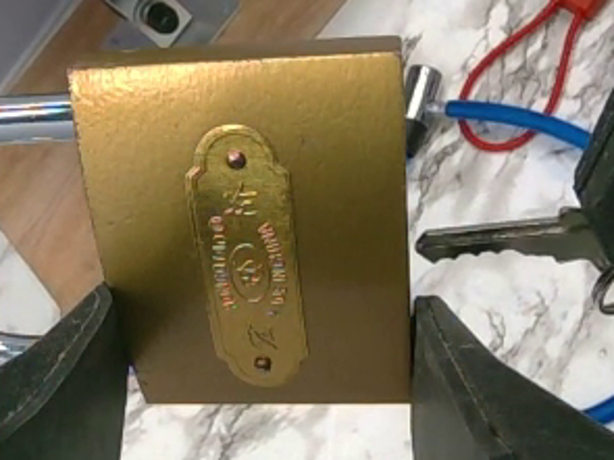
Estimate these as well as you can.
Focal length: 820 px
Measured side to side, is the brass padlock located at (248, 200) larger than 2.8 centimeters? yes
